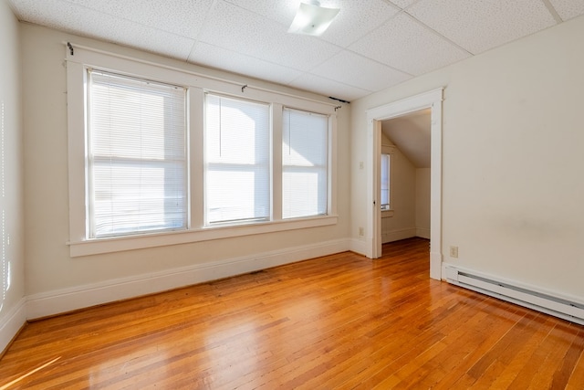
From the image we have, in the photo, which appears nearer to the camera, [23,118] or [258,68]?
[23,118]

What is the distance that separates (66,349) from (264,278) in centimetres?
182

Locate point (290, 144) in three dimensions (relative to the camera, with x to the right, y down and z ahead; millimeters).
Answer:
(-20, -729, 3643)

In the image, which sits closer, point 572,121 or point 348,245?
point 572,121

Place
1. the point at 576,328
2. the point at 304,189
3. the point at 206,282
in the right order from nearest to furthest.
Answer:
the point at 576,328
the point at 206,282
the point at 304,189

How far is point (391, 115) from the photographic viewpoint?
353cm

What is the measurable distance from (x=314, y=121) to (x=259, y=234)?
1.90 metres

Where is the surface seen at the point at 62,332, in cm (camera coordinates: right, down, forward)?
(-182, 108, 198)

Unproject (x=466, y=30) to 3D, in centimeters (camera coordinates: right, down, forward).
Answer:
(154, -145, 221)

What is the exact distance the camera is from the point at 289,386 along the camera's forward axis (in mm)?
1433

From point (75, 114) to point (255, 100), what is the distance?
6.12ft

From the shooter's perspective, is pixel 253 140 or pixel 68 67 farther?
pixel 253 140

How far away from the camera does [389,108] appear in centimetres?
353

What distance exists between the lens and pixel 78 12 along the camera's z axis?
6.53 feet

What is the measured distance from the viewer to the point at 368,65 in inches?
113

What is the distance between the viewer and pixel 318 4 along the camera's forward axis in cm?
186

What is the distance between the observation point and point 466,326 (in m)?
2.04

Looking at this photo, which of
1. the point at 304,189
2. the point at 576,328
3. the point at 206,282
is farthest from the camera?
the point at 304,189

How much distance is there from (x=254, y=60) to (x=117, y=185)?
6.35 ft

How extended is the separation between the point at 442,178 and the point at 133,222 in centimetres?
345

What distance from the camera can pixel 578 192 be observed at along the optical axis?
2070 mm

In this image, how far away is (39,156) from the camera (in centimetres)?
216

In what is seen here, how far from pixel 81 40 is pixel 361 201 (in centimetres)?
385
